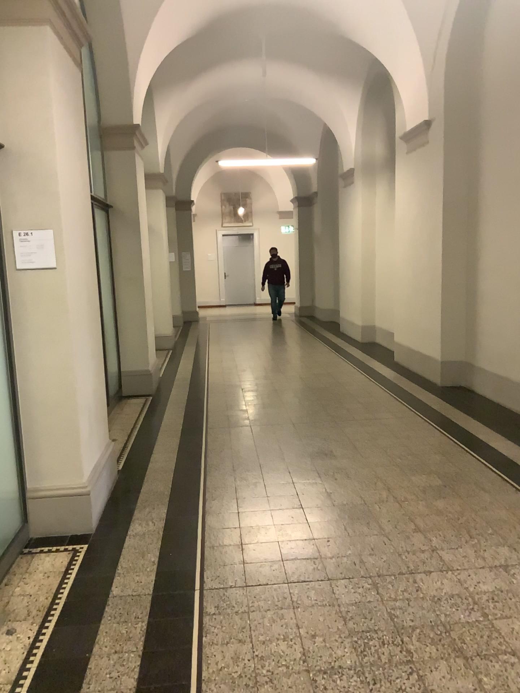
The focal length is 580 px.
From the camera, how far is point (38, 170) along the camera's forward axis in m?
3.08

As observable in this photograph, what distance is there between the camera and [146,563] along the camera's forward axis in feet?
9.68

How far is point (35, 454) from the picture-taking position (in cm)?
329

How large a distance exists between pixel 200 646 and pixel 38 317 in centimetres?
190

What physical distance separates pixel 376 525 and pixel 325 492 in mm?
543

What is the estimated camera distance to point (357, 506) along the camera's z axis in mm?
3543

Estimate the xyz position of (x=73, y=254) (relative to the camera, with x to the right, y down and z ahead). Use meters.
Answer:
(-1.04, -0.47, 3.22)

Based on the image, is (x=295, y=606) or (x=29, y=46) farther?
(x=29, y=46)

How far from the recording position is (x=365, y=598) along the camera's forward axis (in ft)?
8.54

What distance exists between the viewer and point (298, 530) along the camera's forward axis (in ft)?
10.7

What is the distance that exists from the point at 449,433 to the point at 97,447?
9.32 ft

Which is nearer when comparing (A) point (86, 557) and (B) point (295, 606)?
(B) point (295, 606)

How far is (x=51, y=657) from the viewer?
7.48 ft

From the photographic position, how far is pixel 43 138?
9.98 feet

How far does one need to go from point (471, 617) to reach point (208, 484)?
1.97 metres

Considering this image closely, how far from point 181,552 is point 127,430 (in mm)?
1774

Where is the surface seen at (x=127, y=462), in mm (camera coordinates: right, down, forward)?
(-1004, 947, 4402)

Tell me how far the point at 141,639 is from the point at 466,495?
2.20m

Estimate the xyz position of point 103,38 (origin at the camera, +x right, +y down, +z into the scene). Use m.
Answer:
(-1.06, -2.05, 3.92)

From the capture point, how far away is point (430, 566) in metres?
2.84
